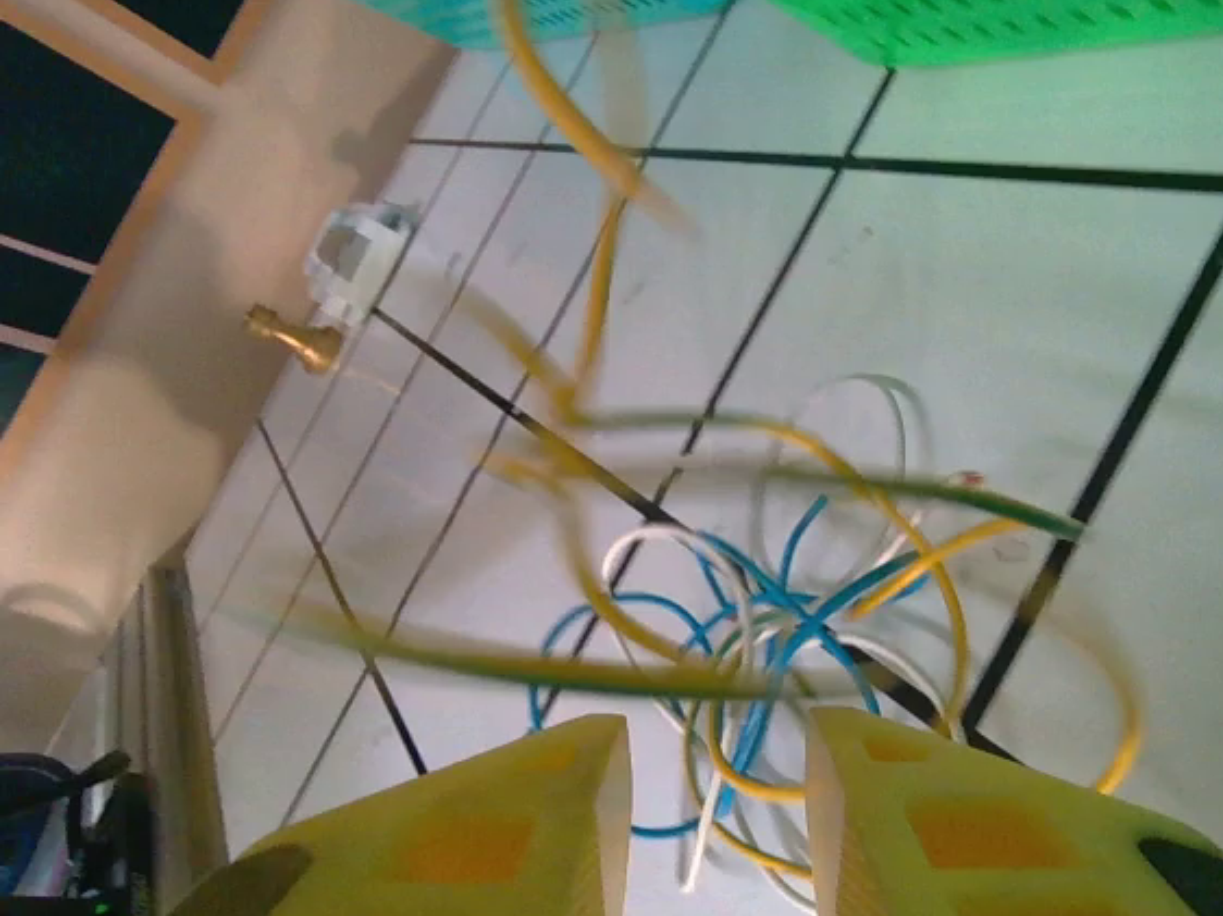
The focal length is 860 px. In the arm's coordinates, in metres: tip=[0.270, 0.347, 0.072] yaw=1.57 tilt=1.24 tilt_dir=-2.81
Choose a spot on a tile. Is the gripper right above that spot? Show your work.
Tile: at (1197, 103)
Going straight down, the gripper lands at: (987, 839)
Error right in the picture ≈ 0.070 m
Error up in the picture ≈ 0.108 m
Picture right, in the arm's axes = (cos(yaw), sin(yaw)) = (cos(1.57), sin(1.57)) = (0.001, 1.000)
Picture up, in the arm's axes = (-sin(yaw), cos(yaw)) = (-1.000, 0.001)
Move = error right × picture right + error up × picture up = 0.070 × (0.001, 1.000) + 0.108 × (-1.000, 0.001) = (-0.108, 0.070) m
Target = tip + move = (0.270, 0.347) + (-0.108, 0.070) = (0.162, 0.417) m
Distance to move = √((-0.108)² + 0.070²) = 0.129 m
Lined up (within 0.02 m)? 0.129 ≥ 0.02, so no
